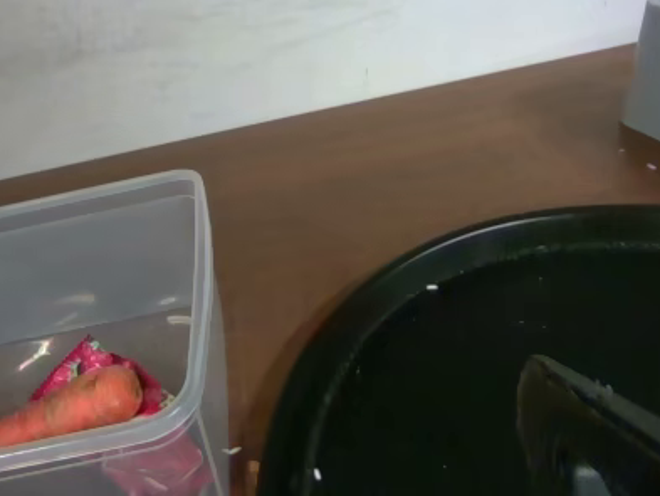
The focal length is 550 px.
How far across, left or right, is the carrot @ (96, 402) from the jaws? 3.2 in to the left
How far across, left or right, is the shallow black tray @ (637, 291) from the jaws? 8.5 in to the right
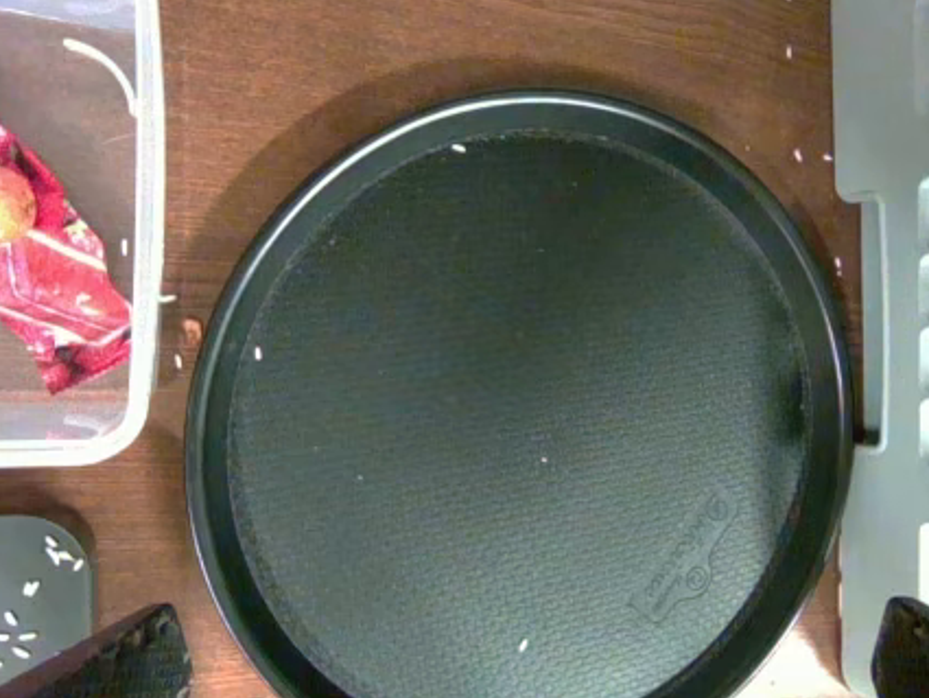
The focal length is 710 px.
How far across, left or right, is the red wrapper @ (38, 276) from the jaws? 8.2 in to the left
